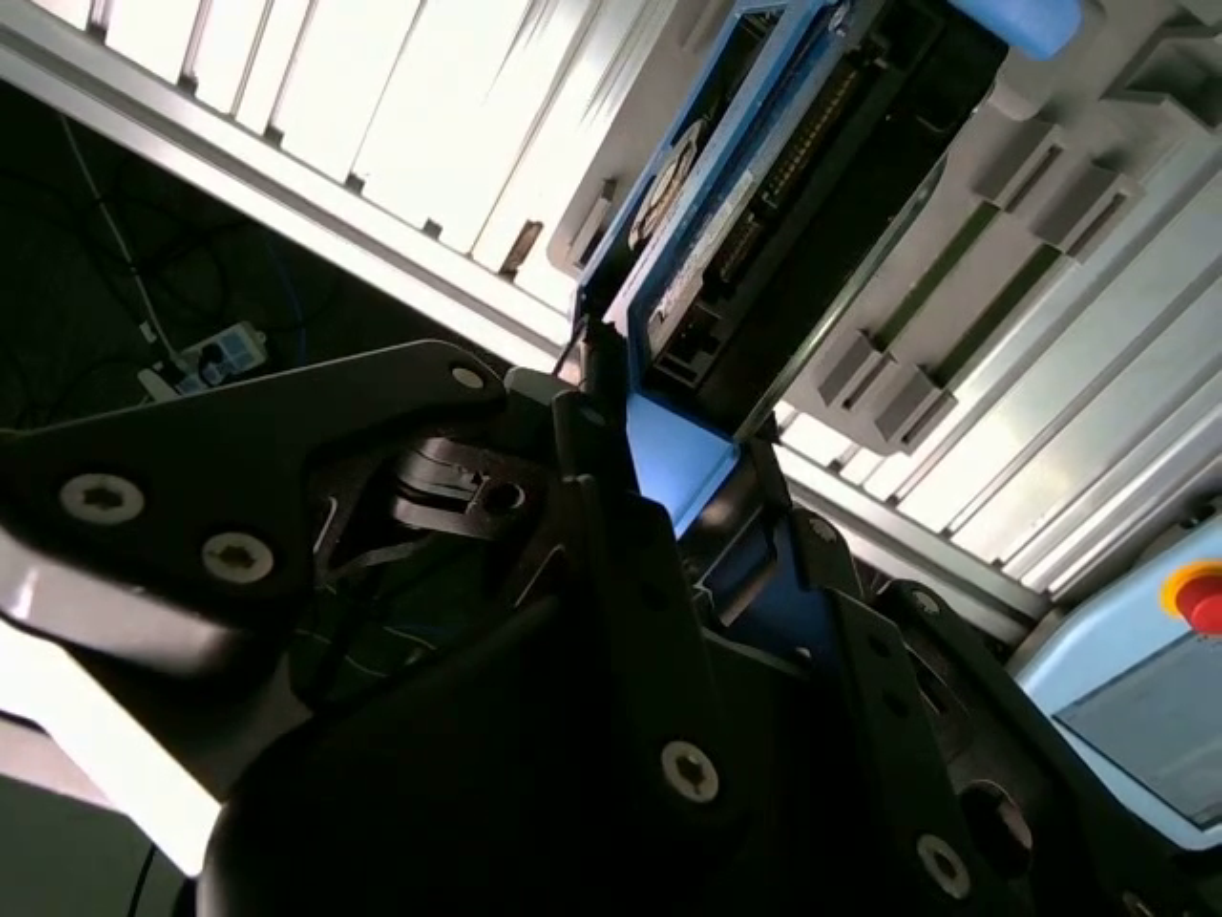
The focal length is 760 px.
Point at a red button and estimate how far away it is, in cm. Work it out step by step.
Position in the image: (1198, 600)
Opposite edges: (1199, 577), (1199, 631)
Size in pixels = 631 - 577 = 54 px
Physical size ≈ 2.6 cm
Distance from the camera = focal length · physical size / size in pixels = 760 · 2.6 / 54 = 36.6 cm
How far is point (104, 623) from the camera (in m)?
0.062
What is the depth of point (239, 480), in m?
0.074
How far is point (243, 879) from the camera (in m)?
0.051
